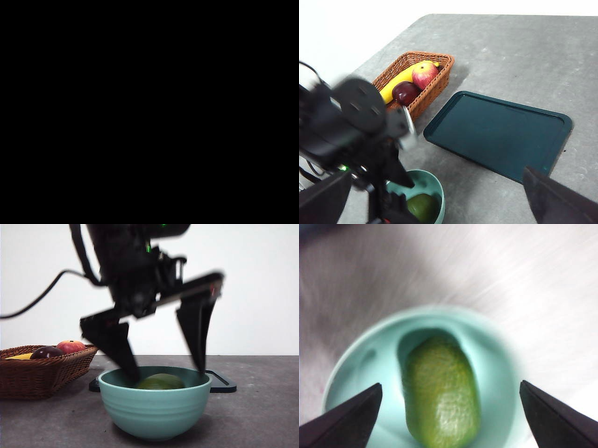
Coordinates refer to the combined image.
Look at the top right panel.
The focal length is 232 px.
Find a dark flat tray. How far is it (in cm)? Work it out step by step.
Pixel: (499, 131)
Edges: (444, 106), (559, 156)
Size in pixels = √((559 − 444)² + (156 − 106)²) = 125 px
Physical size ≈ 27.1 cm
Depth = focal length × physical size ÷ size in pixels = 232 × 27.1 ÷ 125 = 50.3 cm
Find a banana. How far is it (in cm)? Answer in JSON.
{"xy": [403, 78], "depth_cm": 61.8}
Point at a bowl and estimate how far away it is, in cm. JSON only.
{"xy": [436, 189], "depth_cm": 39.3}
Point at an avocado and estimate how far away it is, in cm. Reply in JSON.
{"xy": [423, 207], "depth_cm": 36.3}
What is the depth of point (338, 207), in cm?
10.9
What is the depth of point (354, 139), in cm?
24.4
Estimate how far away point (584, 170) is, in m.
0.368
